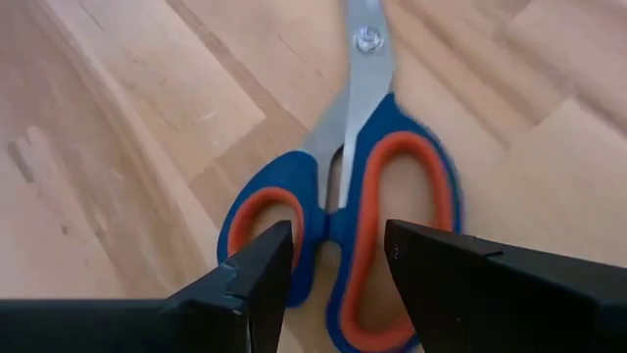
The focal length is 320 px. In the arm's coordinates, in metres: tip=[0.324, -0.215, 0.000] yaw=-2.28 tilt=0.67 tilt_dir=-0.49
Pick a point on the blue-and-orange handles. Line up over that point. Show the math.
Blue-and-orange handles: at (342, 230)
Spot straight below the gripper: (345, 234)
Offset right in the picture ~ -0.001 m
Offset up in the picture ~ -0.001 m
Picture right, in the arm's axes = (cos(yaw), sin(yaw)) = (cos(-2.28), sin(-2.28)) = (-0.651, -0.759)
Picture up, in the arm's axes = (-sin(yaw), cos(yaw)) = (0.759, -0.651)
Move = offset right * picture right + offset up * picture up = -0.001 * (-0.651, -0.759) + (-0.001) * (0.759, -0.651) = (0.000, 0.001) m
Target = tip + move = (0.324, -0.215) + (0.000, 0.001) = (0.324, -0.214) m
Distance to move = sqrt(0.000**2 + 0.001**2) = 0.001 m
Already lined up (within 0.02 m)? 0.001 < 0.02, so yes
